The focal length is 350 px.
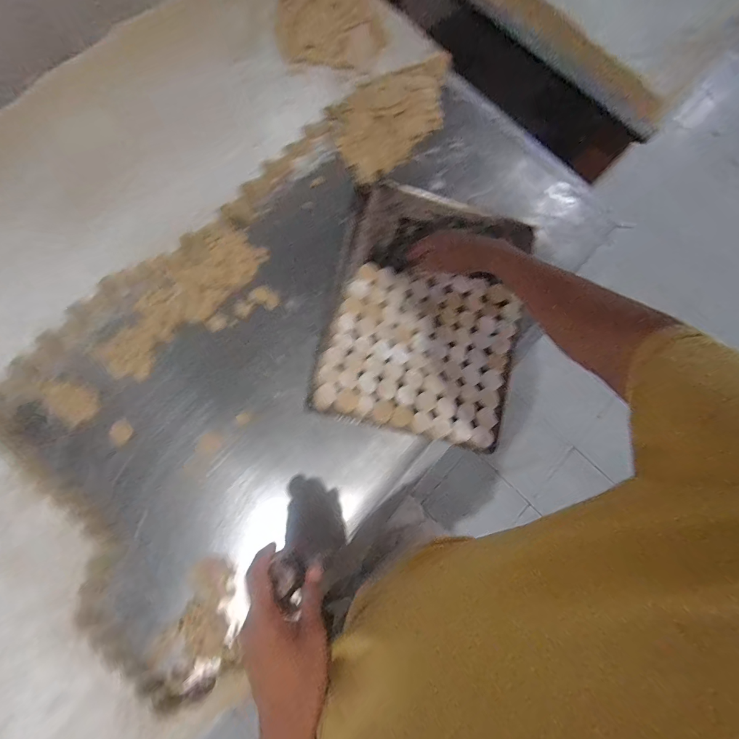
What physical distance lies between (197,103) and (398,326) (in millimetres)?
616

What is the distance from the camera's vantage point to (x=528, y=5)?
2.904 ft

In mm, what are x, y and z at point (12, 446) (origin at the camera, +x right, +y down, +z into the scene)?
(-530, 114, 517)

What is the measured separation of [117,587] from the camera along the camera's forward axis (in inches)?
19.52

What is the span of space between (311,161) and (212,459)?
58.0 cm

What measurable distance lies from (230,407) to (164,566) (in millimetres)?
252

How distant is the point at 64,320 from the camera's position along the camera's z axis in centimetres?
56.4

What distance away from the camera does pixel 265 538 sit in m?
0.558

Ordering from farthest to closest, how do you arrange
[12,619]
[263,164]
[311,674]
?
[263,164], [12,619], [311,674]

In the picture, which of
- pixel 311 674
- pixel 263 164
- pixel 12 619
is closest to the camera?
pixel 311 674

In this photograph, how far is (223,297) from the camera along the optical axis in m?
0.612

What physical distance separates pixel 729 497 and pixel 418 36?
97.7 centimetres

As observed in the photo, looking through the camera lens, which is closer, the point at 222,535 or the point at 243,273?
the point at 222,535

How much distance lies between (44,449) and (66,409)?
6.3cm

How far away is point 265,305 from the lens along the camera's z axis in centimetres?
61.9

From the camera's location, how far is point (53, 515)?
0.499 metres

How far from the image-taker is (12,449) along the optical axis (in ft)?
1.693

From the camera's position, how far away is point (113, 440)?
1.799 feet

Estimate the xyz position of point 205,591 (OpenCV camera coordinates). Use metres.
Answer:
(-0.248, 0.337, 0.529)

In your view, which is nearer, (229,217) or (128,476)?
(128,476)

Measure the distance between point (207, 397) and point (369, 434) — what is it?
27.9cm

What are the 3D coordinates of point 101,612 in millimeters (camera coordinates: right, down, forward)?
(-370, 336, 482)

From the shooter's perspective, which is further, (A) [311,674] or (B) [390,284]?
(B) [390,284]
